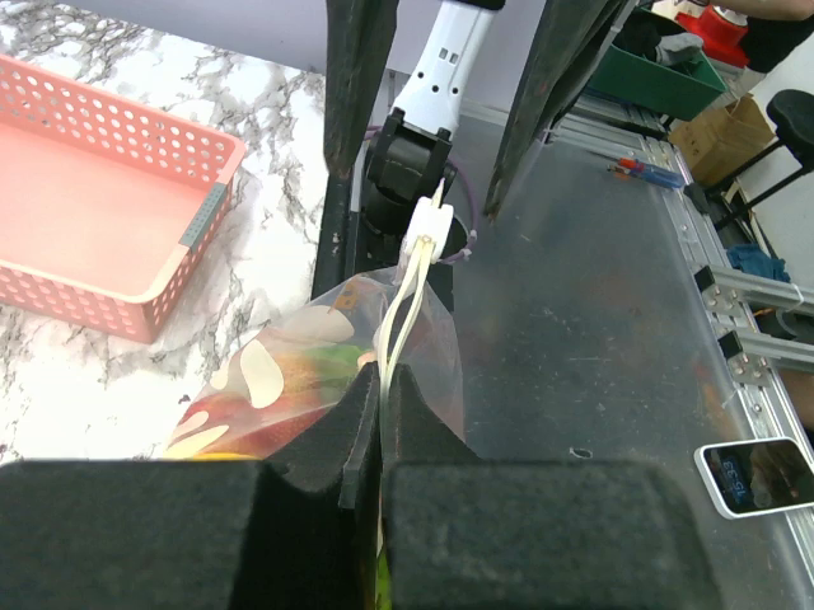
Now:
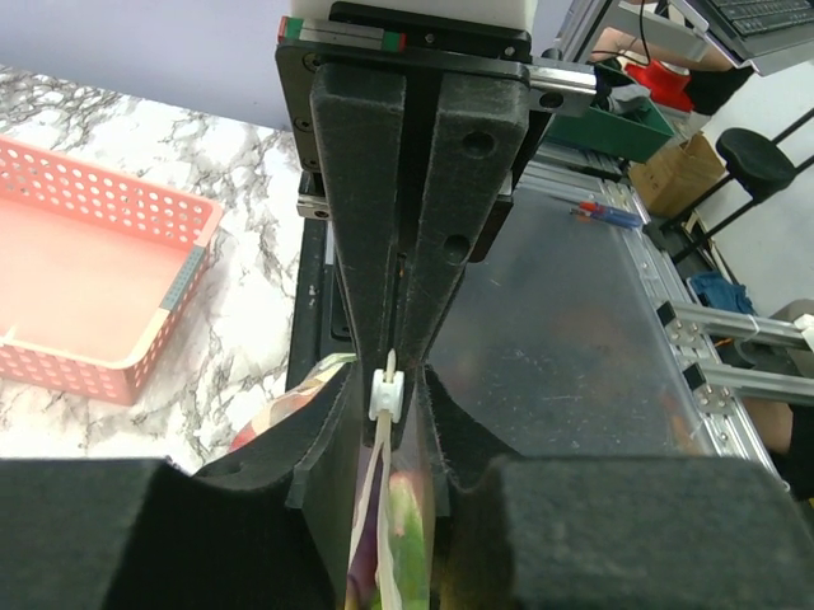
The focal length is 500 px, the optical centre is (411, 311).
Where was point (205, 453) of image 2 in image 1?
[223, 394]
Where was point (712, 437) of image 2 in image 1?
[745, 408]
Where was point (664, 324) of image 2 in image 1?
[701, 290]
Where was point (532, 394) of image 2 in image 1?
[558, 354]
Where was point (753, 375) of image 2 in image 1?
[793, 346]
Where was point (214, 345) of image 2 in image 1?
[234, 287]
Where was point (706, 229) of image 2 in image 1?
[747, 199]
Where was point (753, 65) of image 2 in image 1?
out of view
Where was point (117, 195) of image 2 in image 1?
[138, 128]
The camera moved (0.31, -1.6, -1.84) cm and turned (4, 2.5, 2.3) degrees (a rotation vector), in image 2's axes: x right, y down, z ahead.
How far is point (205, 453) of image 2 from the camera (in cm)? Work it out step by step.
Match in image 1: (223, 394)
Lens distortion: small
Without the rotation = (223, 394) rotated by (-4, -2.5, -2.3) degrees = (199, 440)
Shift in y = 440 - 453 = -13 px
Pixels from centre = 440 - 311 = 129 px
Depth = (focal length * move down - pixels from centre * move ahead) / shift = (500 * (-1.6) - 129 * (-1.84)) / (-13) = (-800 - (-237.36)) / (-13) = -562.64 / (-13) = 43.3 cm
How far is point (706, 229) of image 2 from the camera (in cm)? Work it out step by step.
Match in image 1: (747, 199)
Lens distortion: small
Without the rotation = (747, 199) rotated by (-4, -2.5, -2.3) degrees = (708, 225)
Shift in y = 225 - 229 = -4 px, too small to triangulate
Depth ~ 255.4 cm
